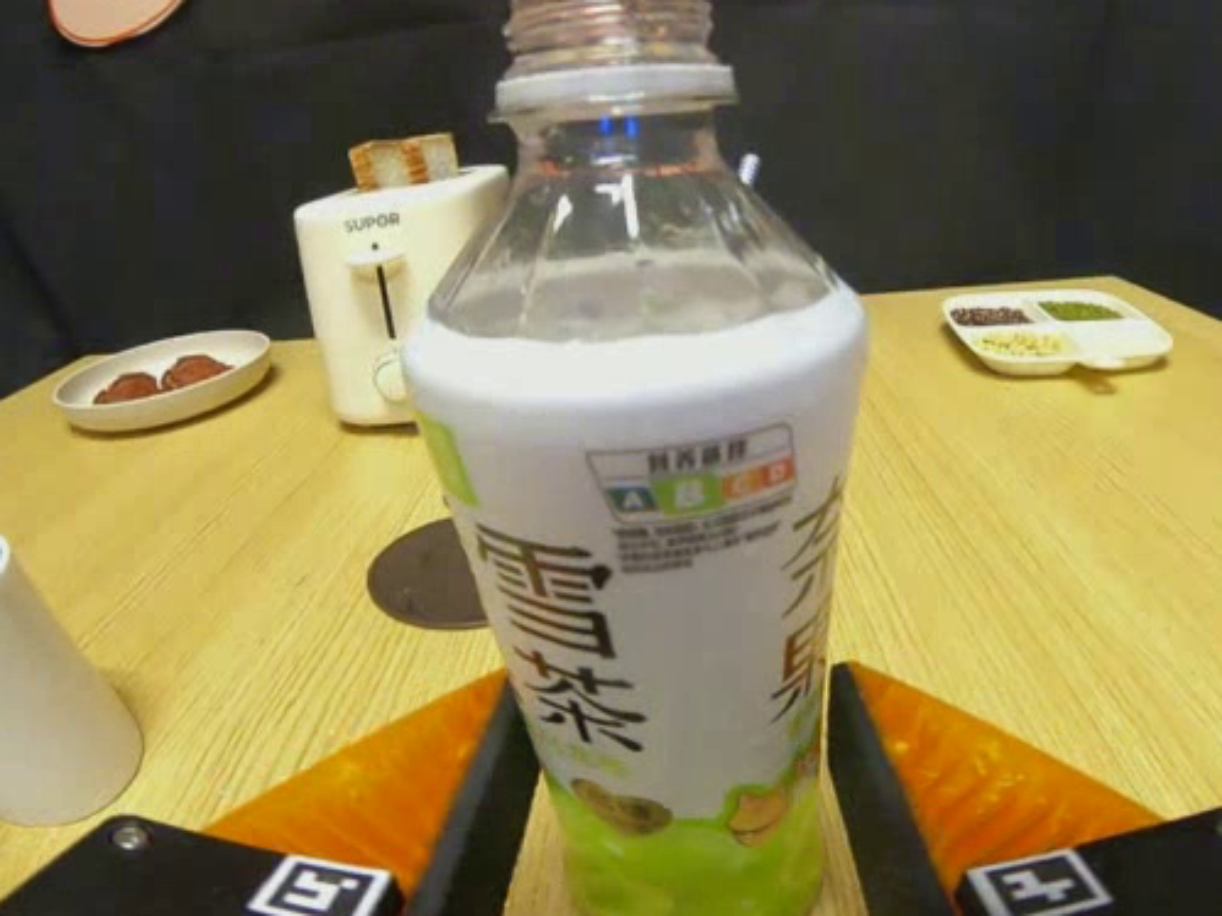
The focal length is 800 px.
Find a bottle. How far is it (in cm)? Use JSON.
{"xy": [635, 351], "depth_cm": 8.4}
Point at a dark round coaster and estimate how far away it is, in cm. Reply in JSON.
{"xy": [419, 571], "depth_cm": 30.1}
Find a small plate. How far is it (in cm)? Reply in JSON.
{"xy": [104, 412], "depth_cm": 47.1}
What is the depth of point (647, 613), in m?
0.094
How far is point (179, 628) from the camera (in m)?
0.254
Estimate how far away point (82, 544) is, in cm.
31.3
